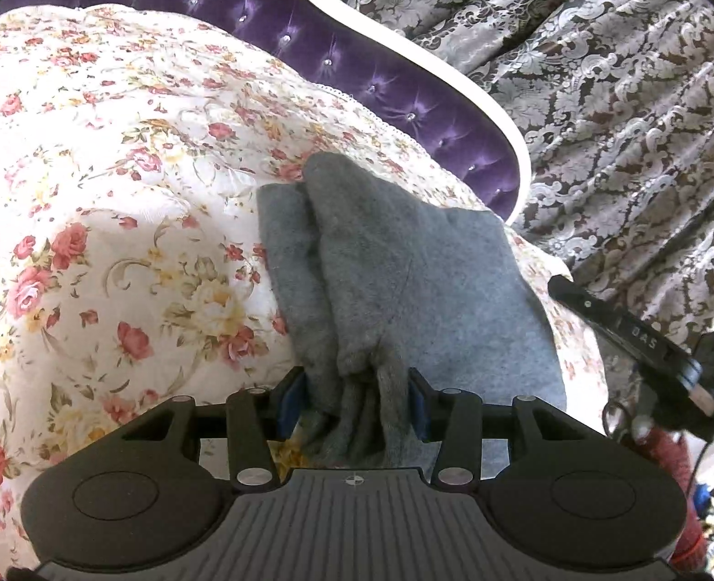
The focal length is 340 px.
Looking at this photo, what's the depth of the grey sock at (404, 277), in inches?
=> 6.9 inches
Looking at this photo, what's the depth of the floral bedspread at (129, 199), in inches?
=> 5.6 inches
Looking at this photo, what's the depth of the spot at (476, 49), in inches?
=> 21.1 inches
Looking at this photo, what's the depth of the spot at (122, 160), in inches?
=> 5.9 inches
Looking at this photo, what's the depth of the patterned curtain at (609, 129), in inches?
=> 23.5 inches
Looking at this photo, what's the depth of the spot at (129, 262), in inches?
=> 4.9 inches
